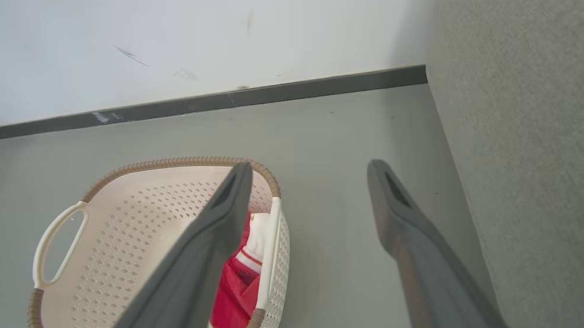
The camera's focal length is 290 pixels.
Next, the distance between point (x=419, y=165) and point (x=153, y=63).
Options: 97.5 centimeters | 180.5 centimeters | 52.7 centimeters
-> 52.7 centimeters
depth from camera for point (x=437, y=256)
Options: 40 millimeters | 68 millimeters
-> 68 millimeters
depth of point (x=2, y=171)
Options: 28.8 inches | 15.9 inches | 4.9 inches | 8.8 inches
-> 28.8 inches
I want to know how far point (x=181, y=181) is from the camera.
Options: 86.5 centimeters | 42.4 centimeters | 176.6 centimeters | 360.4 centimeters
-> 42.4 centimeters
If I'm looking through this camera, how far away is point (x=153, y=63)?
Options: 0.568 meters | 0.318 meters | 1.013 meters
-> 0.568 meters
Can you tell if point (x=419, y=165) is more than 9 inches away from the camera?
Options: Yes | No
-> Yes
